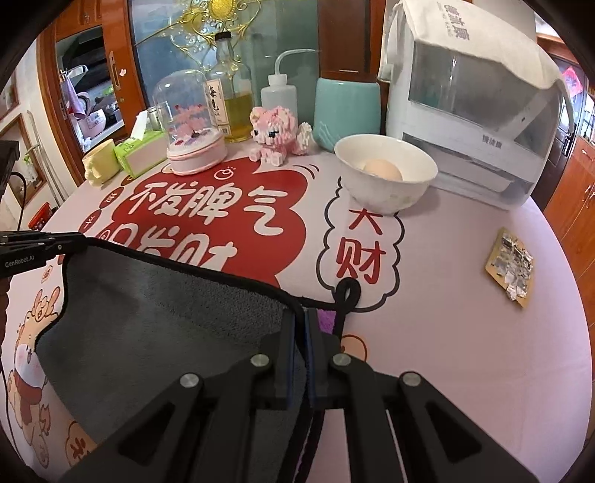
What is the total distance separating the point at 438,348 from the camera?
0.474 feet

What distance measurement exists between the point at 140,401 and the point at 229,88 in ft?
1.499

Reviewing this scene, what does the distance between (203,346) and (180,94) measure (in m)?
0.371

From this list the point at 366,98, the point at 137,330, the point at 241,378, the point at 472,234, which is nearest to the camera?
the point at 241,378

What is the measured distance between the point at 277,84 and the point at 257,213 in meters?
0.242

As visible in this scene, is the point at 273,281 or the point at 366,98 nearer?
the point at 273,281

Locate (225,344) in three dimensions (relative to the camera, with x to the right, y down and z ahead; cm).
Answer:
(-5.1, 6.3, 14.5)

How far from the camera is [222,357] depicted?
0.454 ft

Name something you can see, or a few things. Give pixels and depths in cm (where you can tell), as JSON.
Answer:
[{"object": "egg", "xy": [385, 173]}, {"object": "foil pill pack", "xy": [511, 268]}, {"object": "towel", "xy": [156, 327], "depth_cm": 14.8}, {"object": "white appliance", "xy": [476, 112]}]

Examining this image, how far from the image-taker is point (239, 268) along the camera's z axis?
0.203 metres

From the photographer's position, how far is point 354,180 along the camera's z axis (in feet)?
0.689

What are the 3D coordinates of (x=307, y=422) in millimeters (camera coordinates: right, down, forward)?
(5, 97, 106)

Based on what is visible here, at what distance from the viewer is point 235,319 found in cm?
15.8

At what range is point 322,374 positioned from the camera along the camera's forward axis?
0.220 ft

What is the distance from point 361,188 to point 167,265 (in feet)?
0.669

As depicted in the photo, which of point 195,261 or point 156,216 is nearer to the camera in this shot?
point 195,261

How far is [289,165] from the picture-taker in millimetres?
318

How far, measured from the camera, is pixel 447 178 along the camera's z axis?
0.259 m
